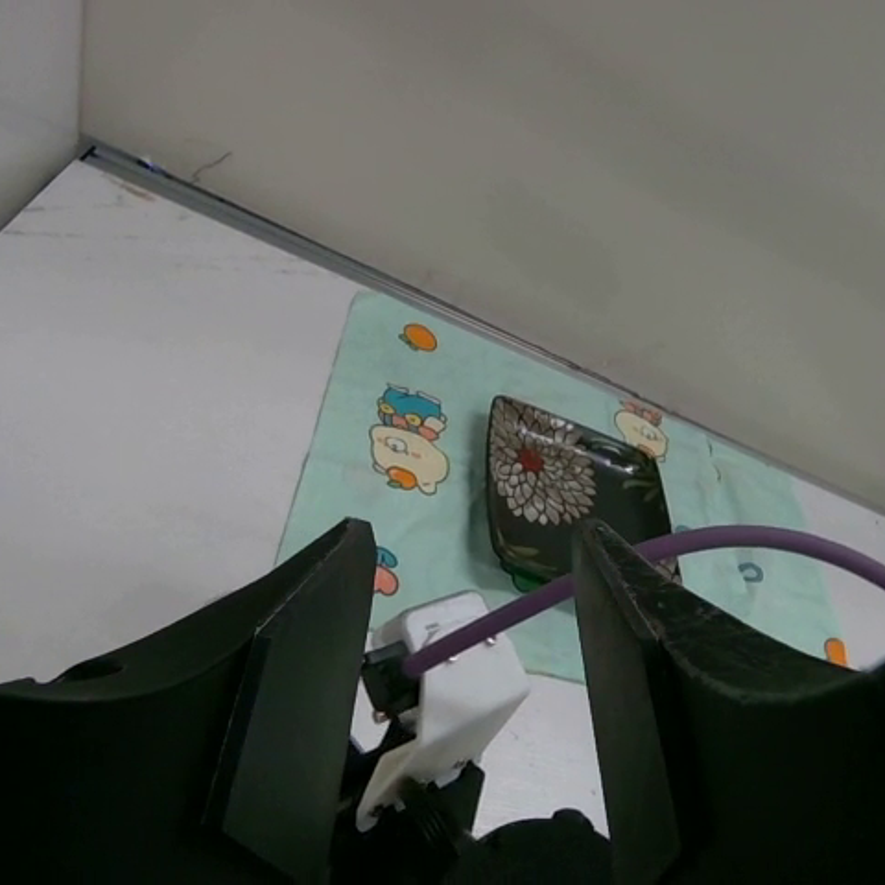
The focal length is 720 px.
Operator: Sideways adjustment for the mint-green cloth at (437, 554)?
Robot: left: 3.9 cm
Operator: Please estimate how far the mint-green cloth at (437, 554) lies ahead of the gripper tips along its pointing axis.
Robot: 20.9 cm
